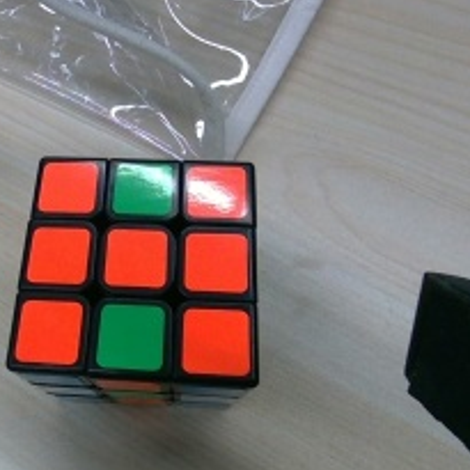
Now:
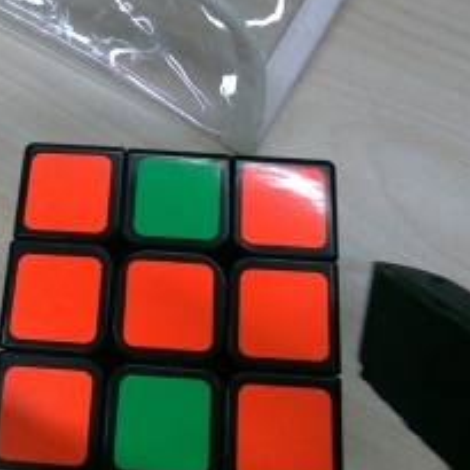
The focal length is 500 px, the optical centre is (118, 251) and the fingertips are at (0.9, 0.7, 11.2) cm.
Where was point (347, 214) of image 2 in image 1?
[297, 222]
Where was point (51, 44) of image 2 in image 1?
[65, 103]
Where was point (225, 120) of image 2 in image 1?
[198, 153]
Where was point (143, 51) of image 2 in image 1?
[137, 107]
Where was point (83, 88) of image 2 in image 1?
[90, 135]
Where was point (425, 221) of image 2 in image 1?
[362, 227]
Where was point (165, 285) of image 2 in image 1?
[133, 245]
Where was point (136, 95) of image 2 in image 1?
[131, 139]
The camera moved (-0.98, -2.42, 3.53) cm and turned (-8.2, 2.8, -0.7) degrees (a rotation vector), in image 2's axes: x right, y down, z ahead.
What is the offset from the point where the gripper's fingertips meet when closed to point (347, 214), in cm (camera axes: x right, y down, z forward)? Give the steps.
Same point in image 1: (297, 222)
Lens distortion: small
With the camera's turn undone = (297, 222) rotated by (8.2, -2.8, 0.7) degrees = (274, 152)
Disparity in x = 274 - 347 = -73 px
Pixels from centre = 274 - 118 = 156 px
Depth = (focal length × move right - pixels from centre × move ahead) / disparity = (500 × (-0.98) - 156 × 3.53) / (-73) = (-490 - 550.68) / (-73) = -1040.68 / (-73) = 14.3 cm
Right of the camera = (x - centre x) × depth / focal length = (347 - 118) × 14.3 / 500 = 6.5 cm
Down from the camera = (y - centre y) × depth / focal length = (214 - 251) × 14.3 / 500 = -1.1 cm
From the fingertips = (right, down, depth) - fingertips = (6.5, -1.1, 14.3) - (0.9, 0.7, 11.2) = (5.6, -1.8, 3.1) cm
Between the fingers? no
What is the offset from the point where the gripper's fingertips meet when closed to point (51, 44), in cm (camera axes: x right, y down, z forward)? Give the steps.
Same point in image 1: (65, 103)
Lens distortion: small
With the camera's turn undone = (65, 103) rotated by (8.2, -2.8, 0.7) degrees = (39, 19)
Disparity in y = 19 - 44 = -25 px
Pixels from centre = 19 - 251 = -232 px
Depth = (focal length × move down - pixels from centre × move ahead) / disparity = (500 × (-2.42) - (-232) × 3.53) / (-25) = (-1210 - (-818.96)) / (-25) = -391.04 / (-25) = 15.6 cm
Right of the camera = (x - centre x) × depth / focal length = (51 - 118) × 15.6 / 500 = -2.1 cm
Down from the camera = (y - centre y) × depth / focal length = (44 - 251) × 15.6 / 500 = -6.5 cm
From the fingertips = (right, down, depth) - fingertips = (-2.1, -6.5, 15.6) - (0.9, 0.7, 11.2) = (-3.0, -7.2, 4.4) cm
Between the fingers? no
